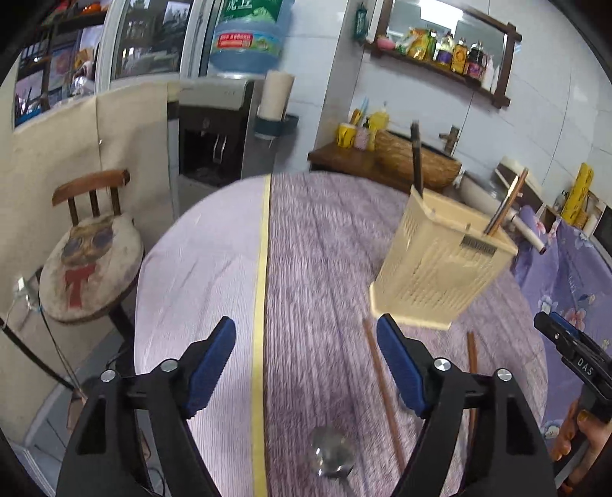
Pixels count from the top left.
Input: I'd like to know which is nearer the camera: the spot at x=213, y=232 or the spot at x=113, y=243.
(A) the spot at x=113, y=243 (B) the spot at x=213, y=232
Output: (B)
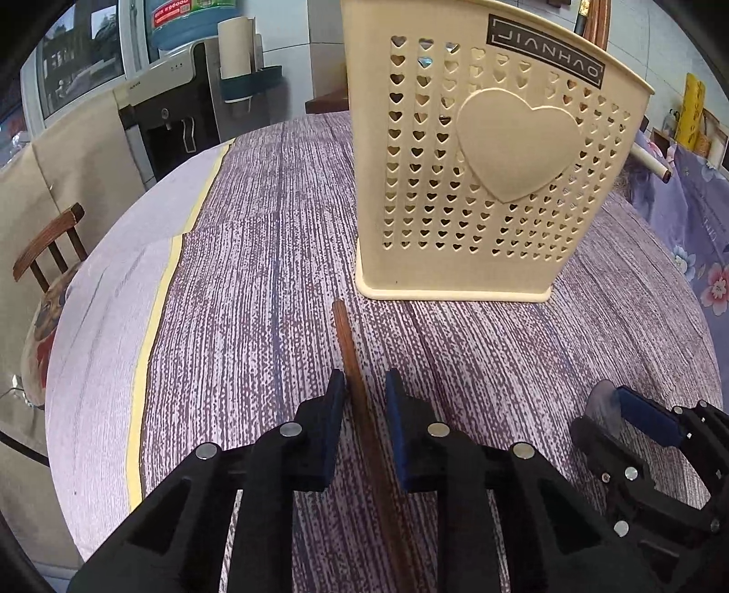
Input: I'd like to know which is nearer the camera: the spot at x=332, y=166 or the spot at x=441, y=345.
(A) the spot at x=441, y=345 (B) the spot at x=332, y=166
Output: (A)
